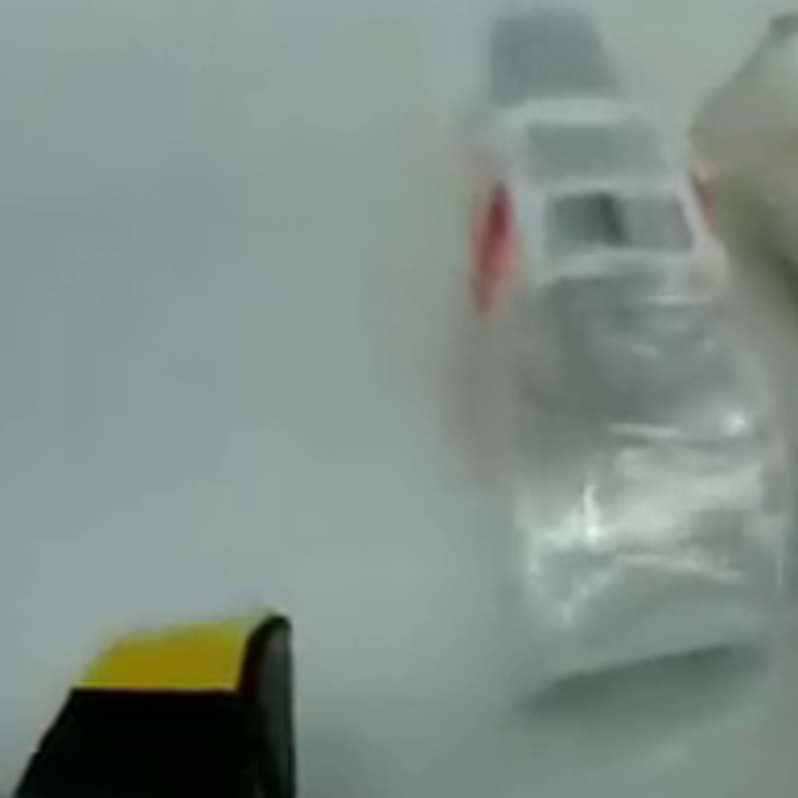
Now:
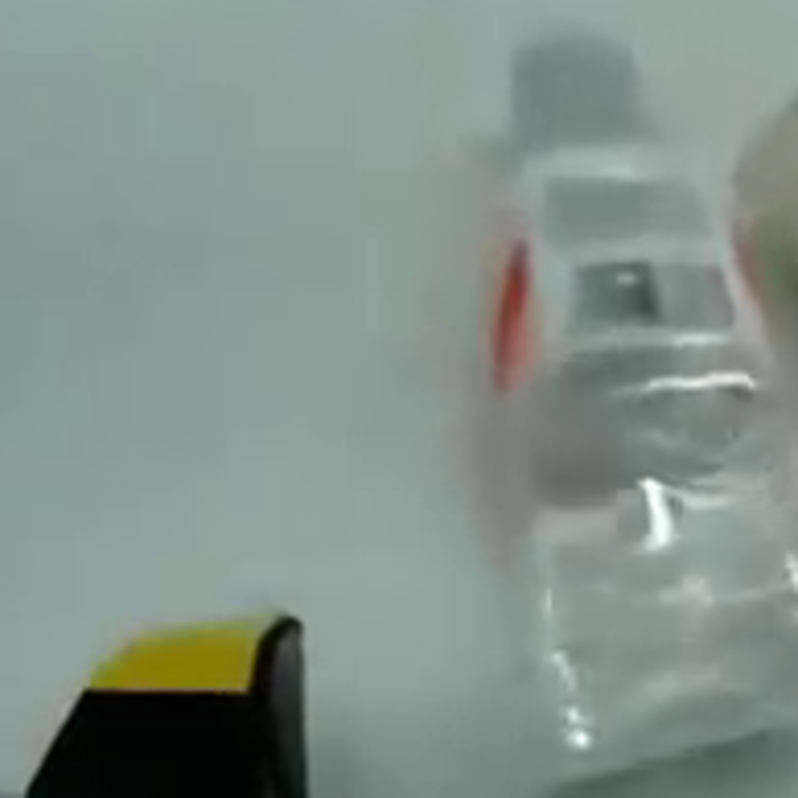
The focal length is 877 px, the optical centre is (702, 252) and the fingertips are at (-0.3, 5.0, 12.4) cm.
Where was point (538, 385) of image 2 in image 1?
[518, 302]
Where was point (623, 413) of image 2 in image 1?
[599, 322]
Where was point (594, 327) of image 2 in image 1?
[570, 247]
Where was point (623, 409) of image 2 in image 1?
[599, 318]
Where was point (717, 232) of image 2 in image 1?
[676, 174]
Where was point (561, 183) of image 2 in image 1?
[539, 126]
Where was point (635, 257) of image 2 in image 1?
[605, 190]
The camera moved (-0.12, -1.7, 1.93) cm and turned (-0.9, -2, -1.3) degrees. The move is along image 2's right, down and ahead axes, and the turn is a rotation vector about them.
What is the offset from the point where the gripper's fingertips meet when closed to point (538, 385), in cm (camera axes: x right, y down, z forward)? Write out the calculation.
Same point in image 1: (518, 302)
Lens distortion: small
Without the rotation = (518, 302) rotated by (0.9, 2, 1.3) degrees = (549, 284)
Shift in y = 284 - 385 = -101 px
Pixels from centre = 284 - 252 = 32 px
Depth = (focal length × move down - pixels from centre × move ahead) / shift = (877 × (-1.7) - 32 × 1.93) / (-101) = (-1490.9 - 61.76) / (-101) = -1552.66 / (-101) = 15.4 cm
Right of the camera = (x - centre x) × depth / focal length = (538 - 702) × 15.4 / 877 = -2.9 cm
Down from the camera = (y - centre y) × depth / focal length = (385 - 252) × 15.4 / 877 = 2.3 cm
Offset = (right, down, depth) - fingertips = (-2.9, 2.3, 15.4) - (-0.3, 5.0, 12.4) = (-2.6, -2.7, 3.0) cm
Between the fingers? no
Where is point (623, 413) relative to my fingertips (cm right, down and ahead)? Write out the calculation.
Same point in image 1: (599, 322)
Lens distortion: small
Without the rotation = (599, 322) rotated by (0.9, 2, 1.3) degrees = (629, 306)
Shift in y = 306 - 413 = -107 px
Pixels from centre = 306 - 252 = 54 px
Depth = (focal length × move down - pixels from centre × move ahead) / shift = (877 × (-1.7) - 54 × 1.93) / (-107) = (-1490.9 - 104.22) / (-107) = -1595.12 / (-107) = 14.9 cm
Right of the camera = (x - centre x) × depth / focal length = (623 - 702) × 14.9 / 877 = -1.3 cm
Down from the camera = (y - centre y) × depth / focal length = (413 - 252) × 14.9 / 877 = 2.7 cm
Offset = (right, down, depth) - fingertips = (-1.3, 2.7, 14.9) - (-0.3, 5.0, 12.4) = (-1.0, -2.3, 2.5) cm
Between the fingers? no
